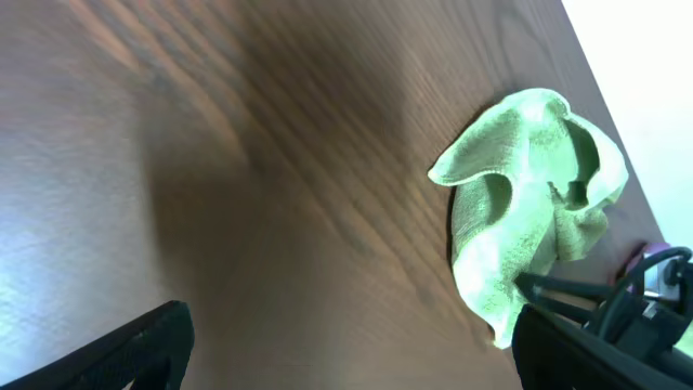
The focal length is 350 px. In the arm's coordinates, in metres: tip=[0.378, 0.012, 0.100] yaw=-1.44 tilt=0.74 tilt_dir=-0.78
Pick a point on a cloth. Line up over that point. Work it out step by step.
Cloth: pixel (552, 153)
Going straight down, the gripper lands at: (224, 252)
Offset right in the image ≈ 0.286 m
Offset up in the image ≈ 0.068 m
Image right, in the arm's axes = (cos(yaw), sin(yaw)) = (cos(-1.44), sin(-1.44)) = (0.130, -0.991)
Image up, in the arm's axes = (-sin(yaw), cos(yaw)) = (0.991, 0.130)
Move = offset right × image right + offset up × image up = 0.286 × (0.130, -0.991) + 0.068 × (0.991, 0.130) = (0.105, -0.275) m
Goal = tip + move = (0.378, 0.012) + (0.105, -0.275) = (0.483, -0.263) m
Distance to move = √(0.105² + (-0.275)²) = 0.294 m
Lined up to begin with (within 0.02 m)? 0.294 ≥ 0.02, so no
